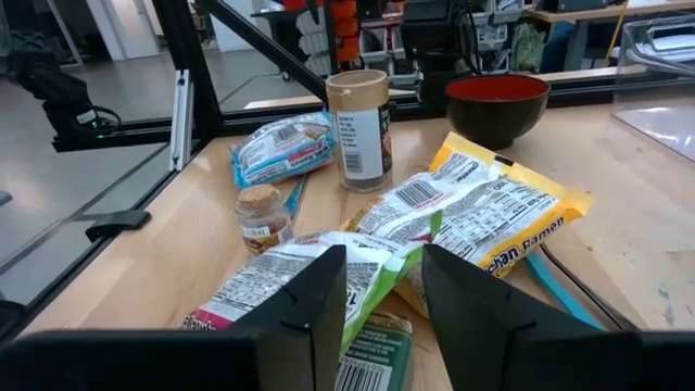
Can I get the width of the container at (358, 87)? 48 millimeters.
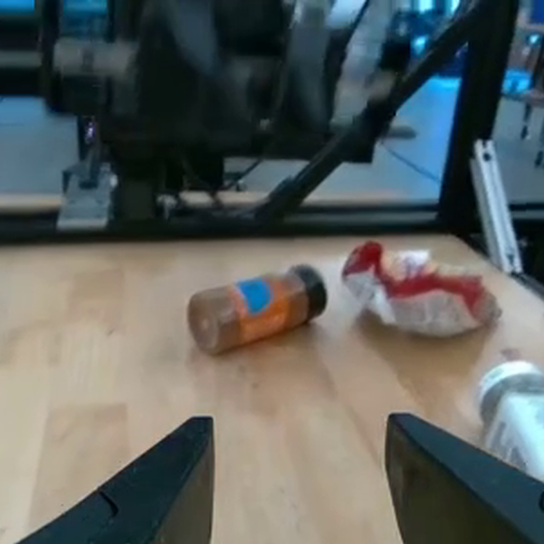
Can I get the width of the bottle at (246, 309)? 45 millimeters.
